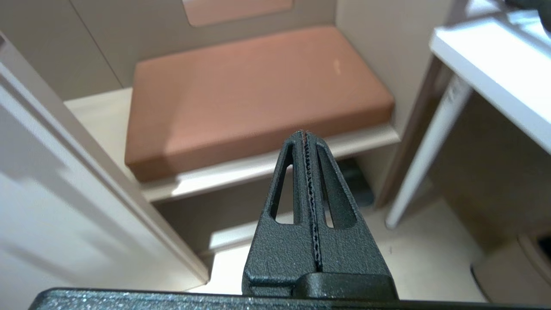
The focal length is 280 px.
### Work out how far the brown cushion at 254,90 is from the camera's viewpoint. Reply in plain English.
I'd say 76.5 centimetres.

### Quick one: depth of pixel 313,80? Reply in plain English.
Close to 77.4 centimetres.

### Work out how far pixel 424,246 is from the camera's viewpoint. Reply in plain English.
Roughly 97.8 centimetres.

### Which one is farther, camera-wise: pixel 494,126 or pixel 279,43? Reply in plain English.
That's pixel 494,126.

